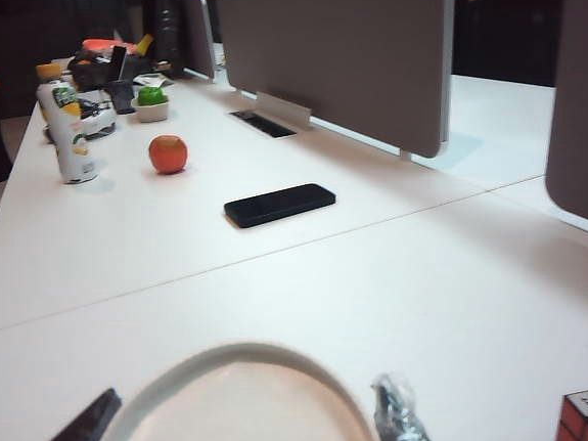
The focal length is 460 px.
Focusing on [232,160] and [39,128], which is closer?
[232,160]

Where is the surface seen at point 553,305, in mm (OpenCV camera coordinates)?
(248, 81, 447)

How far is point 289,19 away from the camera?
108.1 cm

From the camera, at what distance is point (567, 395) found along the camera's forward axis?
0.277 meters

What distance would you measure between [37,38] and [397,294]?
204.75 inches

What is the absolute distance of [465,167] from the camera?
2.662 ft

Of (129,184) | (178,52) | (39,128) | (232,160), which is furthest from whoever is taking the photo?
(178,52)

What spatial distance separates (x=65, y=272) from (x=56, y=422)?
259 millimetres

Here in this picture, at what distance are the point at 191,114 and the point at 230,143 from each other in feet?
1.399

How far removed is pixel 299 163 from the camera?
914 millimetres

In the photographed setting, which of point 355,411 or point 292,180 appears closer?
point 355,411

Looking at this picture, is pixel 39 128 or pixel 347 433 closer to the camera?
pixel 347 433

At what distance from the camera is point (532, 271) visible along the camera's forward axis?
50.4cm

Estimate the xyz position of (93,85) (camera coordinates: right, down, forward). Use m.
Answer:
(-0.878, -0.592, 2.039)

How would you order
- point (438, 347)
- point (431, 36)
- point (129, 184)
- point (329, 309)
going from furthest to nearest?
point (129, 184), point (431, 36), point (329, 309), point (438, 347)

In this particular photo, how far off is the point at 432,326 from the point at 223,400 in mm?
374

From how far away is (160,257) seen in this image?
23.79 inches

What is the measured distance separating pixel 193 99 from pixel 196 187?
94.5cm

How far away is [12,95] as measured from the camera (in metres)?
4.654

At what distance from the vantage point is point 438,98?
72.2 cm

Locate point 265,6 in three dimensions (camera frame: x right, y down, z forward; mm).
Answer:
(-73, -546, 1183)

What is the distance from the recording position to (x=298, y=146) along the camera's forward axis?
1.021m

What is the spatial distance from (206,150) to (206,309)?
62.1 cm
